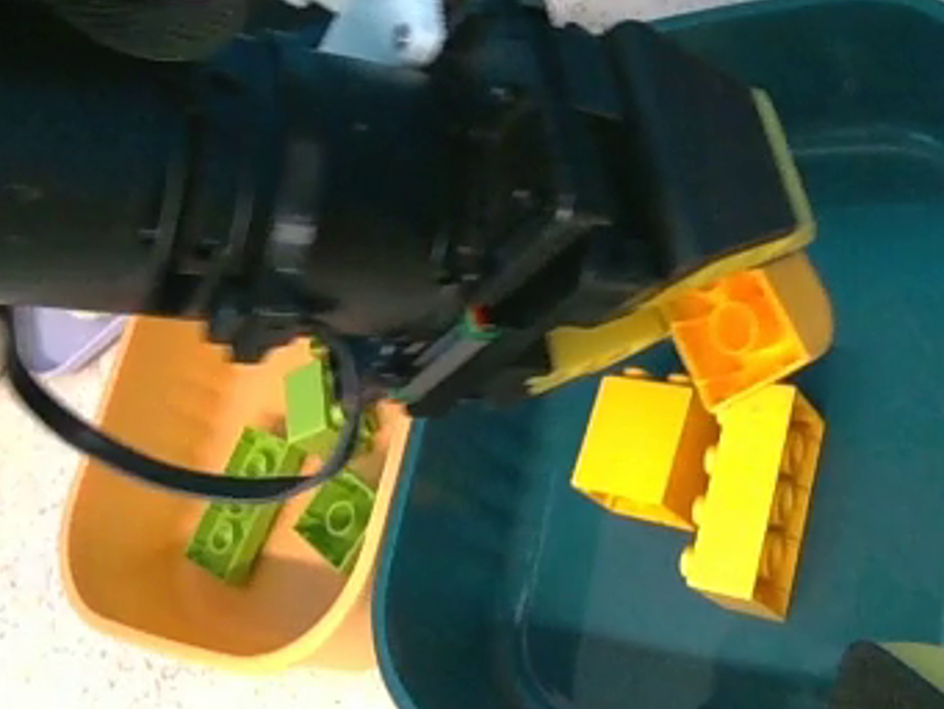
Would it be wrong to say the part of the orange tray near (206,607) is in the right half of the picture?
yes

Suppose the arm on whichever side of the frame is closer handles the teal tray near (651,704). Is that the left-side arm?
no

